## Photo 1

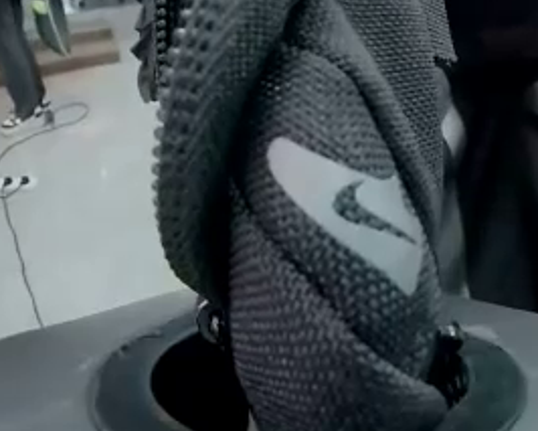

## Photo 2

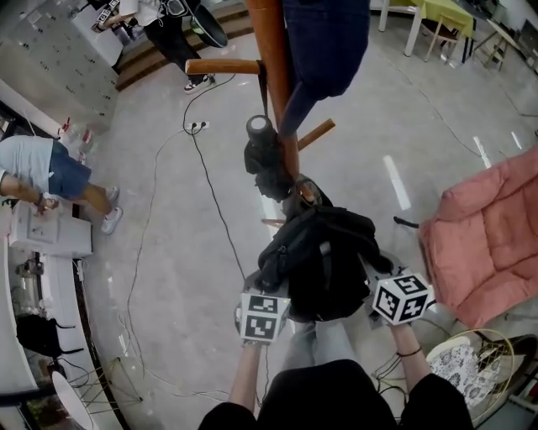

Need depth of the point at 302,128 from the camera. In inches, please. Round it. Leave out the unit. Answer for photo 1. 2
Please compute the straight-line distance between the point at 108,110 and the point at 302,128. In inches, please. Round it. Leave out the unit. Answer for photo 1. 71
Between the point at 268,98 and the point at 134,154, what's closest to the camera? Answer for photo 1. point at 268,98
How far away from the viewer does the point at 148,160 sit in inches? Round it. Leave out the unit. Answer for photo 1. 51
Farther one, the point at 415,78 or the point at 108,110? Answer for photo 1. point at 108,110
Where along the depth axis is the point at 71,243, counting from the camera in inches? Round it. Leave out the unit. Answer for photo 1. 39
